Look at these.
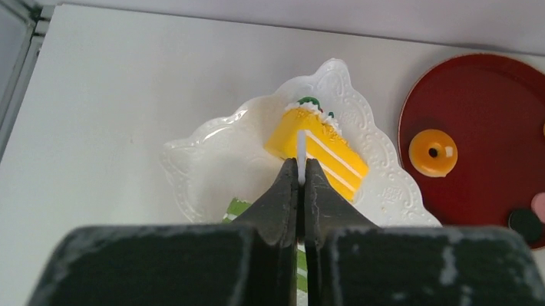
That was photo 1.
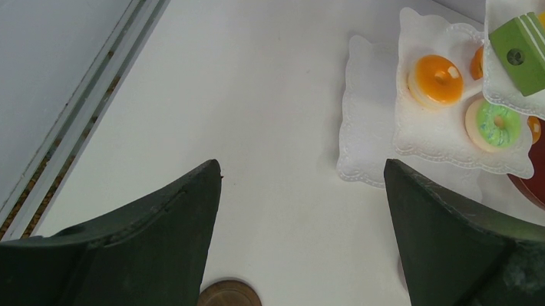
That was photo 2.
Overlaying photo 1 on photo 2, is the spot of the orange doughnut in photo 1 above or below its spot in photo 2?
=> Below
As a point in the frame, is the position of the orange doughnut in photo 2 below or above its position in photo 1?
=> Above
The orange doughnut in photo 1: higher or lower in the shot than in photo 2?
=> Lower
